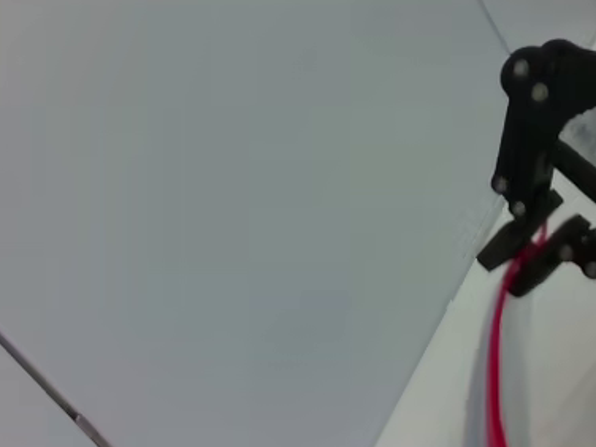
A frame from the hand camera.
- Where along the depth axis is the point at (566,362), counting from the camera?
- The point at (566,362) sits about 50.7 cm away.
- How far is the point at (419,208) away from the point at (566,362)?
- Looks like 12.8 cm.
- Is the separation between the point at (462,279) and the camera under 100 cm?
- yes
